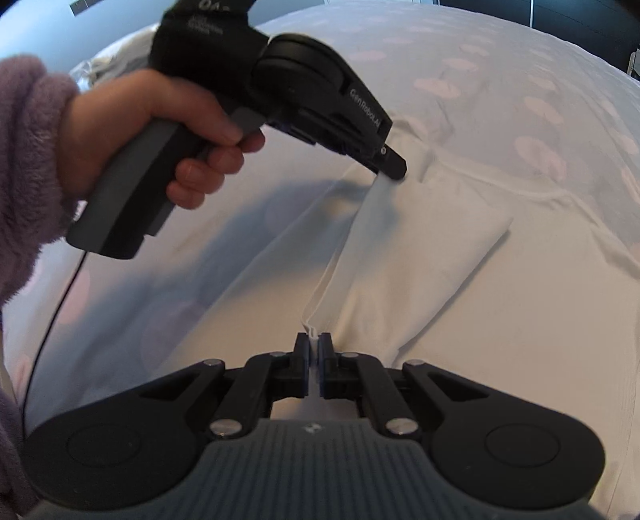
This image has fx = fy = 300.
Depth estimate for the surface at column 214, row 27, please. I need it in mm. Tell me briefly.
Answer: 94 mm from the camera.
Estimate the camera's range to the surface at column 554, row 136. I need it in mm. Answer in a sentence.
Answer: I'd say 270 mm.
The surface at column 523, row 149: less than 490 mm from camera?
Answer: yes
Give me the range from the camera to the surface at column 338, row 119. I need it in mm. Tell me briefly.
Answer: Close to 147 mm.
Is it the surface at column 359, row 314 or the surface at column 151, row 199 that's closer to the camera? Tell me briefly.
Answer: The surface at column 151, row 199, I think.
